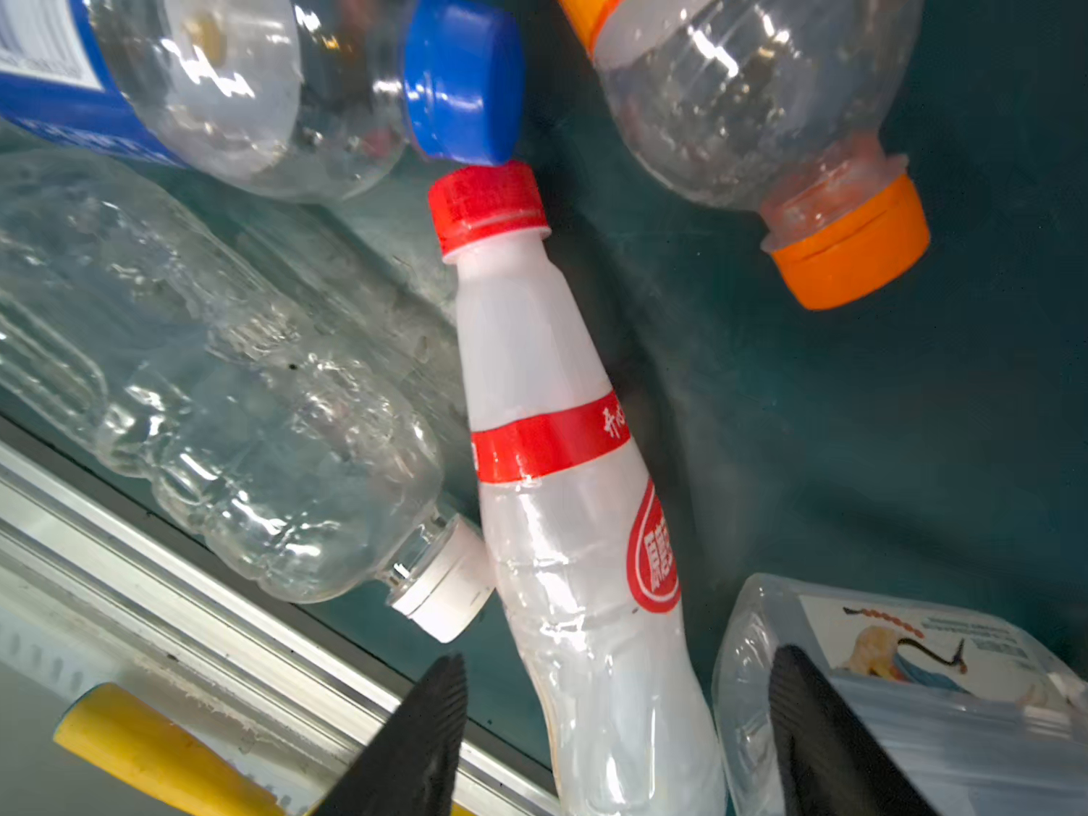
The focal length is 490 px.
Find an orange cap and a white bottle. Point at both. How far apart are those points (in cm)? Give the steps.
Orange cap: at (874, 242), depth ≈ 9.9 cm
White bottle: at (570, 505), depth ≈ 12.7 cm
Difference in the image plane ≈ 8.4 cm
Depth difference = 12.7 − 9.9 = 2.8 cm
Straight-line distance = √(difference in the image plane² + depth difference²) = √(8.4² + 2.8²) = 8.9 cm
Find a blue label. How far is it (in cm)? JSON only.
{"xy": [54, 77], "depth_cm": 9.7}
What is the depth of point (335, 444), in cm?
13.4
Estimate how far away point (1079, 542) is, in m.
0.162
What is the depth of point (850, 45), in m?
0.085
